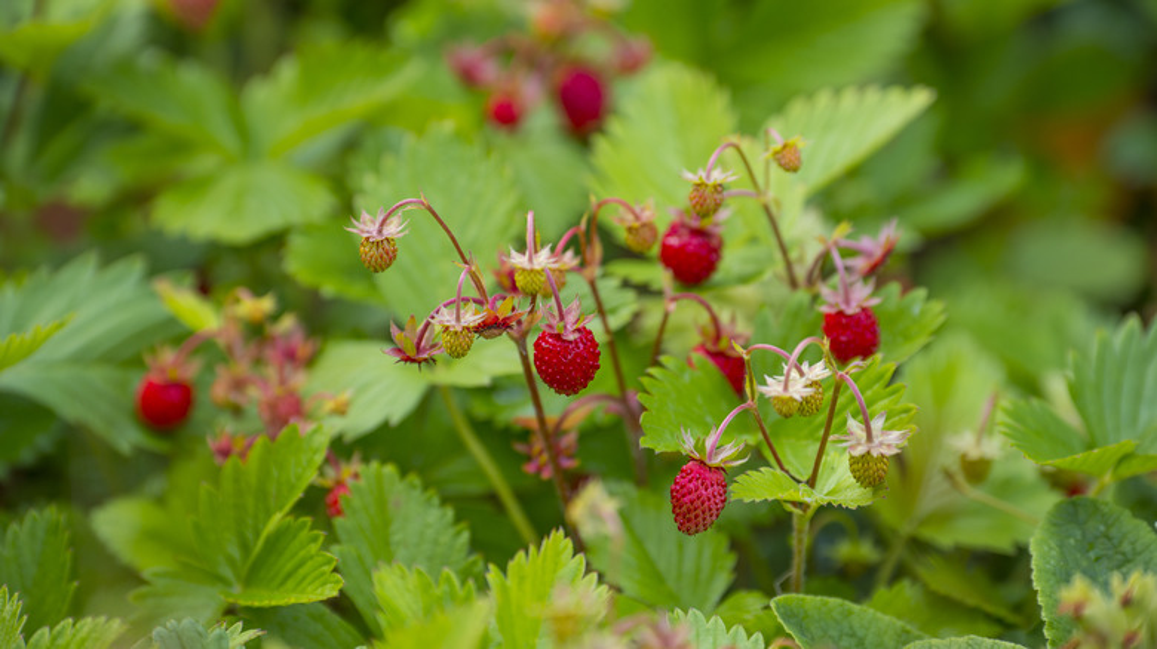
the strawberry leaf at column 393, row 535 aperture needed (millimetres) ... 27
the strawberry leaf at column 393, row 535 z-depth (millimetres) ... 290
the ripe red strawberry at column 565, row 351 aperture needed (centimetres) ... 1.1
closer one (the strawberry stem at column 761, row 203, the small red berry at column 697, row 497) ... small red berry
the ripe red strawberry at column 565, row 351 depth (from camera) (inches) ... 10.5
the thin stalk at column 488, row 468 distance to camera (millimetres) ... 311
